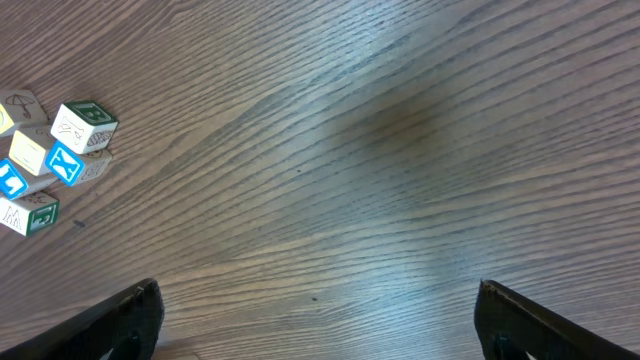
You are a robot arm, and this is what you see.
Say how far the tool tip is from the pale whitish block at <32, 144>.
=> 299 mm.
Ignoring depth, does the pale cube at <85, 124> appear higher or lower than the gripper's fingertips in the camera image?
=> Higher.
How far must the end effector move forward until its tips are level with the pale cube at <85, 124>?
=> 173 mm.
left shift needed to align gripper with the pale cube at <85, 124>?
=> Yep.
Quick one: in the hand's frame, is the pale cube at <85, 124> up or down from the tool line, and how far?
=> 5 mm up.
